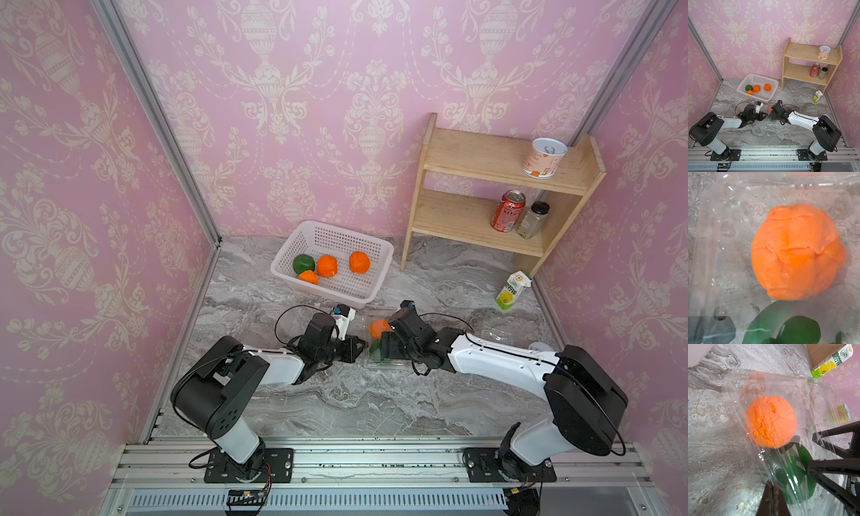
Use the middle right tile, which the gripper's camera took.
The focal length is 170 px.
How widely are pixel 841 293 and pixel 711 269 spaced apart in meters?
0.148

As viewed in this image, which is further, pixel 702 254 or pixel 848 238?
pixel 702 254

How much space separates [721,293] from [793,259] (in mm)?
121

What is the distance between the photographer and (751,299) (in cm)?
18.9

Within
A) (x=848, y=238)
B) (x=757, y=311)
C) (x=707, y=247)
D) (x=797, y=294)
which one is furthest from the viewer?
(x=707, y=247)

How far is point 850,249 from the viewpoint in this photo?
0.461 ft

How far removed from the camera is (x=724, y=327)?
132 mm

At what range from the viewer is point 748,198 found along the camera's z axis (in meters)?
0.202

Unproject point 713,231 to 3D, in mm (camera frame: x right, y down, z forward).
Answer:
(-63, -28, 223)

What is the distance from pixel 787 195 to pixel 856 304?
12.0 cm

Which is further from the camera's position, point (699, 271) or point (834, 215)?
point (699, 271)

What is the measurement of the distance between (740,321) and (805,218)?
0.422 ft

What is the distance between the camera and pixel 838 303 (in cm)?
14.2

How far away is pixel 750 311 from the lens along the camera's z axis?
0.619ft

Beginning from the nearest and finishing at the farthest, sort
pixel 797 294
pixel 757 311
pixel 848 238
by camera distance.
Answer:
pixel 797 294
pixel 848 238
pixel 757 311

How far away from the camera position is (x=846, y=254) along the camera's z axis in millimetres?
142

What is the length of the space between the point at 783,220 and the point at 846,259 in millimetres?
65

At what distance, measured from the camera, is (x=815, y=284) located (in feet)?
0.387

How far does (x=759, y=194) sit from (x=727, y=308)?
0.388ft

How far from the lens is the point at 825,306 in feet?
0.485

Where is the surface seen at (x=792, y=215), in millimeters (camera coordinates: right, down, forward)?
(13, -27, 120)

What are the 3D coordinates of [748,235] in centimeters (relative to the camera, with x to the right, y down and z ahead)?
(-2.4, -2.2, 19.8)

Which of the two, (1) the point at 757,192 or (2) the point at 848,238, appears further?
(1) the point at 757,192
